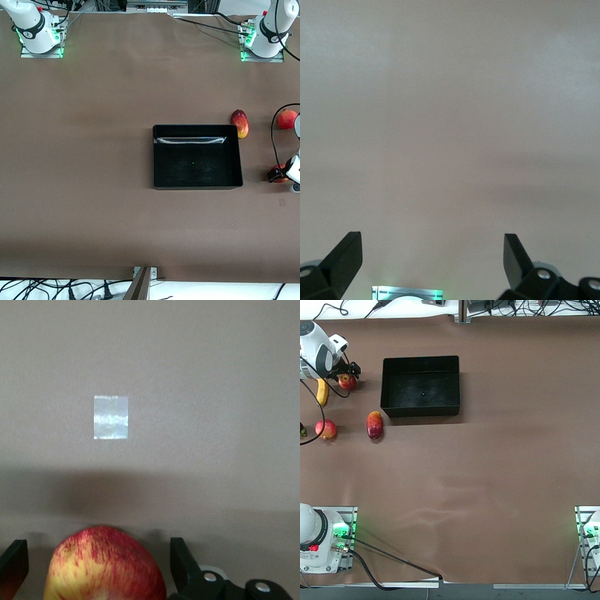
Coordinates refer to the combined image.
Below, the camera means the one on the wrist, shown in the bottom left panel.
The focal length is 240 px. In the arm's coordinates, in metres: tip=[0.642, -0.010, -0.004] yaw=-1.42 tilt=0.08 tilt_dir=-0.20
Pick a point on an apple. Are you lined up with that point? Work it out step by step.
Apple: pixel (104, 565)
Spot straight below the gripper: (100, 544)
Gap right in the image: about 0.004 m
Gap up in the image: about 0.009 m (as if seen from straight overhead; perspective puts the point's pixel below the landing spot)
Image right, in the arm's axes = (cos(yaw), sin(yaw)) = (cos(-1.42), sin(-1.42)) = (0.150, -0.989)
Image up, in the arm's axes = (-sin(yaw), cos(yaw)) = (0.989, 0.150)
Move = gap right * image right + gap up * image up = 0.004 * (0.150, -0.989) + 0.009 * (0.989, 0.150) = (0.010, -0.003) m
Target = tip + move = (0.642, -0.010) + (0.010, -0.003) = (0.652, -0.013) m
Length of the move = sqrt(0.010^2 + (-0.003)^2) = 0.010 m
Lined up (within 0.02 m)? 0.010 < 0.02, so yes
